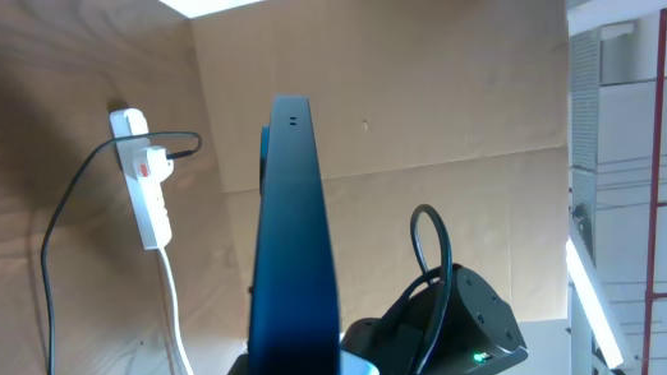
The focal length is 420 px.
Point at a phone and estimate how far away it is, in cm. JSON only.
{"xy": [293, 242], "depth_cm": 7.4}
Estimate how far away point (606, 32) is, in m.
2.787
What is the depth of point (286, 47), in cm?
91.1
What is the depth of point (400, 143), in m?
0.920
